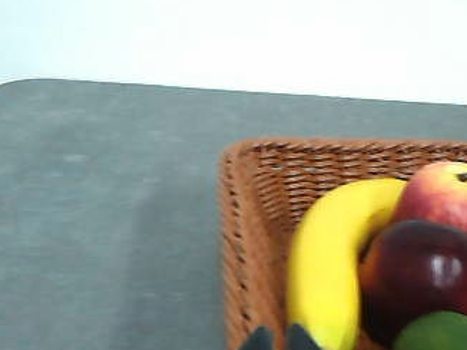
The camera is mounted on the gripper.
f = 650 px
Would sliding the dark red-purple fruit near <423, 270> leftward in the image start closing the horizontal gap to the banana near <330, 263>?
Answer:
Yes
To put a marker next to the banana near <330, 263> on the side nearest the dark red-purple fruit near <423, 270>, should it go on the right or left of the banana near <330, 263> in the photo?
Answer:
Right
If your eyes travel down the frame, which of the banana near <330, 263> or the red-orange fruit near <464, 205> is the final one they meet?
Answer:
The banana
